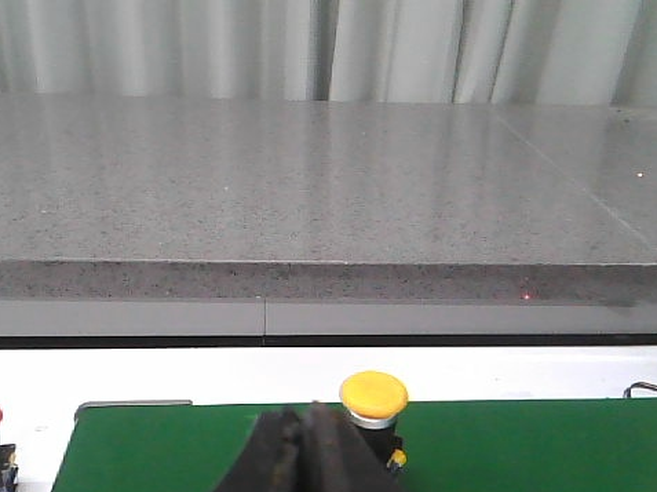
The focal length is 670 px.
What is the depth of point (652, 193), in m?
0.804
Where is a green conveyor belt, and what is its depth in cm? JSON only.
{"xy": [564, 488], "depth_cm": 41.2}
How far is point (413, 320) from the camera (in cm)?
66.5
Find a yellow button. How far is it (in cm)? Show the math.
Pixel: (373, 393)
Edge pixels: (340, 394), (407, 394)
Span in the image = 407 - 340 = 67 px
Physical span ~ 3.6 cm
Depth = focal length * physical span / span in the image = 670 * 3.6 / 67 = 36.0 cm
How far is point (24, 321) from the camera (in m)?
0.642
